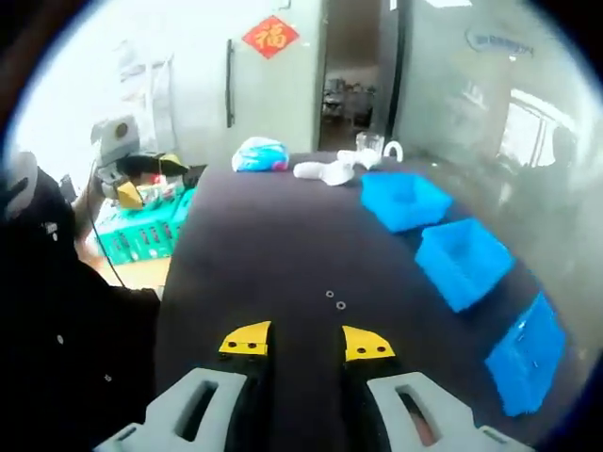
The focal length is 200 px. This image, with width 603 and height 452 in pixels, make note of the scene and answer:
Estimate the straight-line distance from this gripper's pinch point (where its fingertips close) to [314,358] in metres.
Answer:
0.072

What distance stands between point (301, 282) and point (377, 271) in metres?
0.101

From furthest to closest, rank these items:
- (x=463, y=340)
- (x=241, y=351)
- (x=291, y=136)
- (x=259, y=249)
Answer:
(x=291, y=136), (x=259, y=249), (x=463, y=340), (x=241, y=351)

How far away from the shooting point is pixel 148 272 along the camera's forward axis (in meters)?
1.032

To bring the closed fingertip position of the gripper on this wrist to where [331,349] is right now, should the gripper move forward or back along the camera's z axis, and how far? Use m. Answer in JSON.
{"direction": "forward", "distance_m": 0.042}

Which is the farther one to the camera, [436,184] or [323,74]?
[323,74]

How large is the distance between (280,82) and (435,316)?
166.8 cm

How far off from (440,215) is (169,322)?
1.556 ft

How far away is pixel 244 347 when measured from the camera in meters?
0.074

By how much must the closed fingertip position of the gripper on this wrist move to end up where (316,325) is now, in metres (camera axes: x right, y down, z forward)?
(-0.007, 0.039, 0.062)

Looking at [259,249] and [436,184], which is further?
[436,184]

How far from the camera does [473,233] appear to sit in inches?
10.97

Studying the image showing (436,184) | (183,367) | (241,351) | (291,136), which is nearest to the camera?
(241,351)

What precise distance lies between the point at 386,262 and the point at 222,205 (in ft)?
0.985

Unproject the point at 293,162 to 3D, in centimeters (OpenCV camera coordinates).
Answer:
(-5.2, -19.9, 53.7)

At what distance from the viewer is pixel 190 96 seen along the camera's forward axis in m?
1.119

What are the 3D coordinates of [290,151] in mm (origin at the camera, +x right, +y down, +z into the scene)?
(-184, -705, 1613)

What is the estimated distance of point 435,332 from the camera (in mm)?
178

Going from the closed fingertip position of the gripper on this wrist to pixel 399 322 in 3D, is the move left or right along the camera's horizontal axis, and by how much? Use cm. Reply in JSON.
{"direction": "right", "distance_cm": 8.6}

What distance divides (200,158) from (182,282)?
1.675 meters

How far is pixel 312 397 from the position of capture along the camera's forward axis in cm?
13.1

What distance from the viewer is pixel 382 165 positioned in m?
0.581

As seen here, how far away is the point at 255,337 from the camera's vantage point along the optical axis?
84 mm

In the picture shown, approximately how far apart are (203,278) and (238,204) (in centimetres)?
17.3

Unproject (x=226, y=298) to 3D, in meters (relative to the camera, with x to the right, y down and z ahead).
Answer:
(-0.098, 0.074, 0.205)

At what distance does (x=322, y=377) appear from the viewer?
14.7cm

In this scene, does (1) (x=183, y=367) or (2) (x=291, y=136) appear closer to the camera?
(1) (x=183, y=367)
